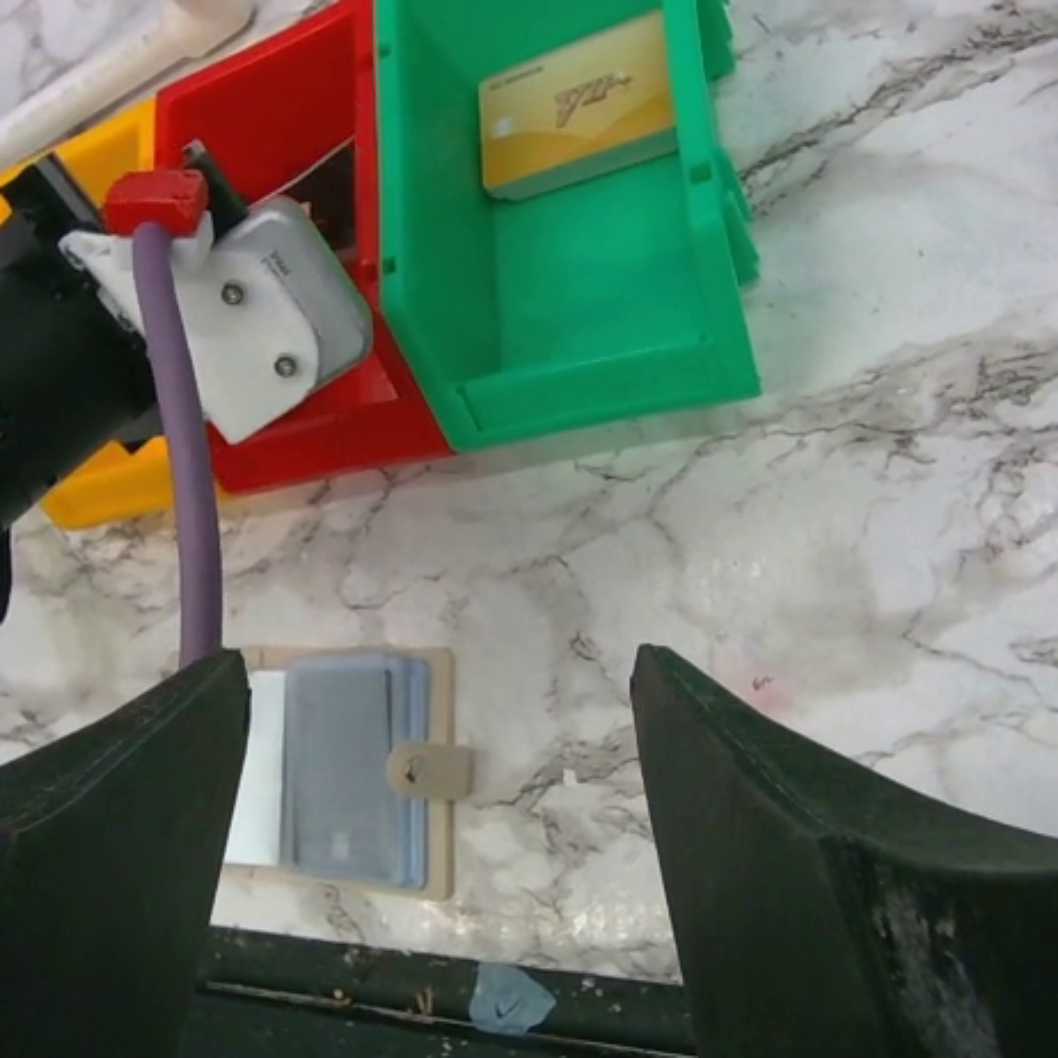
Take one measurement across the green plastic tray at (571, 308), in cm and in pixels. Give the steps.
Physical size ≈ 12.8 cm
Opposite edges: (380, 225), (747, 217)
Size in pixels = √((747 - 380)² + (225 - 217)²) = 367 px
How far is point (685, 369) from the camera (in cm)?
30.8
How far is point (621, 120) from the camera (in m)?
0.35
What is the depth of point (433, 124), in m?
0.35
